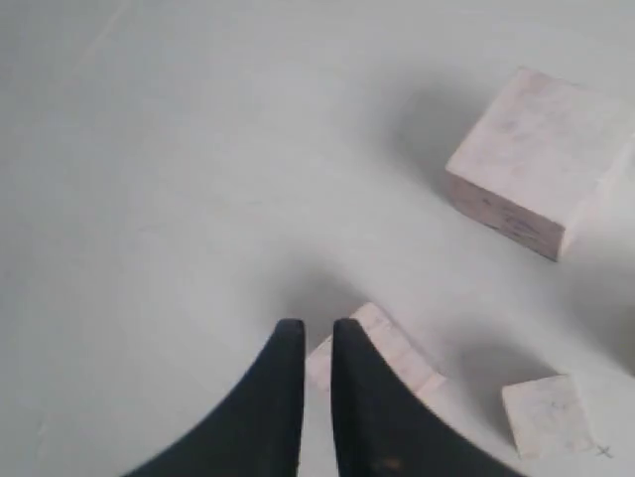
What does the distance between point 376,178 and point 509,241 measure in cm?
11.3

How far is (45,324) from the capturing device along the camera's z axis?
0.478 metres

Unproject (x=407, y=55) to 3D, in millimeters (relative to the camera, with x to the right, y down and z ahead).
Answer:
(79, -142, 424)

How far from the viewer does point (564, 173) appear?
27.8 cm

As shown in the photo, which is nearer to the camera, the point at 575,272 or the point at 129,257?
the point at 575,272

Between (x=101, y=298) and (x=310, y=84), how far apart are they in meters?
0.279

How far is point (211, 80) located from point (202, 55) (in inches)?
1.49

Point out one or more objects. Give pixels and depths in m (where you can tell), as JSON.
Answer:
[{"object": "largest", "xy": [541, 174], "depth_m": 0.283}, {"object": "second-largest", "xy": [382, 348]}]

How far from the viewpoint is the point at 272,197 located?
16.93 inches

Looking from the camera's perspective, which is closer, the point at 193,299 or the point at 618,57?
the point at 618,57

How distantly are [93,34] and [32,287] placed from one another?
310 mm

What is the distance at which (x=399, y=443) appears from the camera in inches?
2.71

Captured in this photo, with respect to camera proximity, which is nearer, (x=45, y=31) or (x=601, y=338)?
(x=601, y=338)

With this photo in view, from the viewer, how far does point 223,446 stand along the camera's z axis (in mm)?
68

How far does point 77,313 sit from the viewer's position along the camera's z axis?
0.467 m

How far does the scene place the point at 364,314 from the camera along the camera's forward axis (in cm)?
29.2

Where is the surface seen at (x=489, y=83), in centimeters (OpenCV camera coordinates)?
(13.7, -10.7, 38.7)

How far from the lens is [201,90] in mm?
501
